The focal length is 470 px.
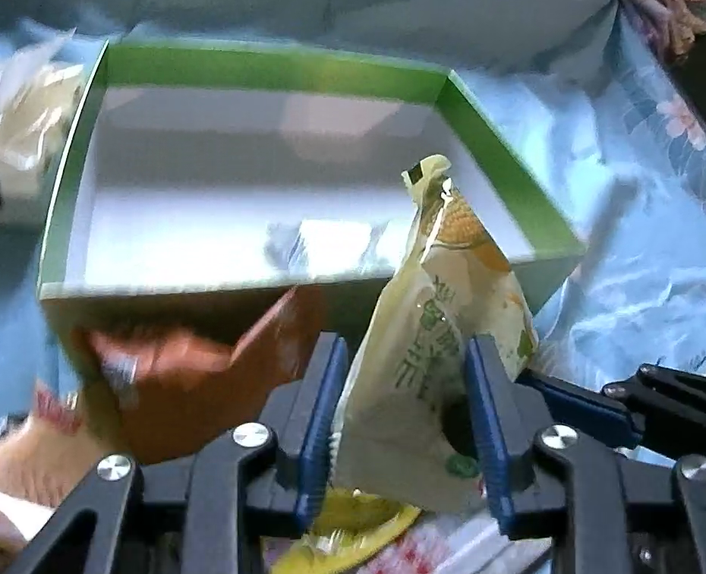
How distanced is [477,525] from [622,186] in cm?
39.9

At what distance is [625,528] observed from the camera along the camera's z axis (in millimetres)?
55

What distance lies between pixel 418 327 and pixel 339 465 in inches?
1.73

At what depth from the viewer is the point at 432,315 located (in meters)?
0.117

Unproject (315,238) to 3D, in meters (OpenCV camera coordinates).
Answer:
(-0.020, -0.026, 0.249)

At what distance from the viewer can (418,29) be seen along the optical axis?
1.696ft

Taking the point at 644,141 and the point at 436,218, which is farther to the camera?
the point at 644,141

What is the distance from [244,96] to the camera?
0.312m

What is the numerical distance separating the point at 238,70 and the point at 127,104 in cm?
8.4

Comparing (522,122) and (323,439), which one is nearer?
(323,439)

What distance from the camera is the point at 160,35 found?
38.9 cm

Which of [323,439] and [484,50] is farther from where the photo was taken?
[484,50]

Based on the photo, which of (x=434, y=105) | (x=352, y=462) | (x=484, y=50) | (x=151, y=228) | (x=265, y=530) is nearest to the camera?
(x=265, y=530)

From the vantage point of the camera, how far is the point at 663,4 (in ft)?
1.842

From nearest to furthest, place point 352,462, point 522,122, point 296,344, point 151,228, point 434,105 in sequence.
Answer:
point 352,462 < point 296,344 < point 151,228 < point 434,105 < point 522,122

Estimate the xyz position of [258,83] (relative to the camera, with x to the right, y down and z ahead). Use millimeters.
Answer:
(-71, -143, 307)

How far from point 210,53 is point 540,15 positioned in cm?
53.8

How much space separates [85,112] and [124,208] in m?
0.066

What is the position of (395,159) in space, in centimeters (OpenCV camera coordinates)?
(3.4, -10.3, 36.3)

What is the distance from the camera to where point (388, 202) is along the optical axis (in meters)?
0.328

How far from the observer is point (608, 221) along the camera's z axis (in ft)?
1.259

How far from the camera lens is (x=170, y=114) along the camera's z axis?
30.2cm

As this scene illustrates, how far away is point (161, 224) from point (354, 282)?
0.142m
